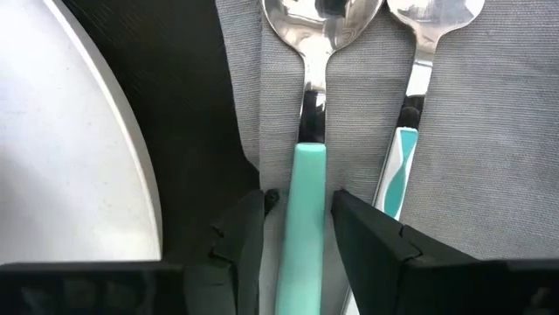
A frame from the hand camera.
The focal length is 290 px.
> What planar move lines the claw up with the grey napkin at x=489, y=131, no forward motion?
Right: 6.2 centimetres and up: 3.0 centimetres
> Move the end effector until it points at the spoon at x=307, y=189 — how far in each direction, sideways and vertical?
Right: 0.0 centimetres and up: 1.0 centimetres
